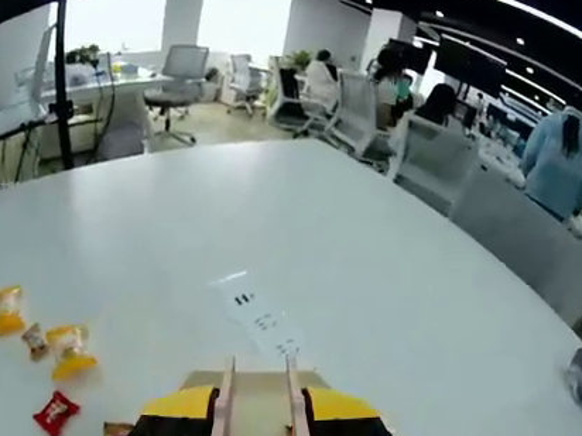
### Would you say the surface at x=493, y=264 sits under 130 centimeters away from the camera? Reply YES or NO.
YES

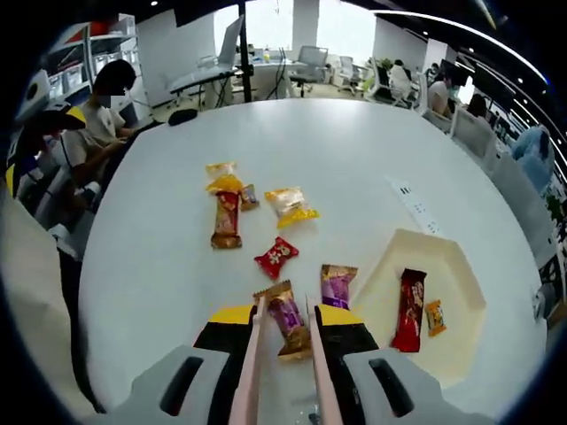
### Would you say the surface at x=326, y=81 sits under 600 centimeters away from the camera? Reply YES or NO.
YES

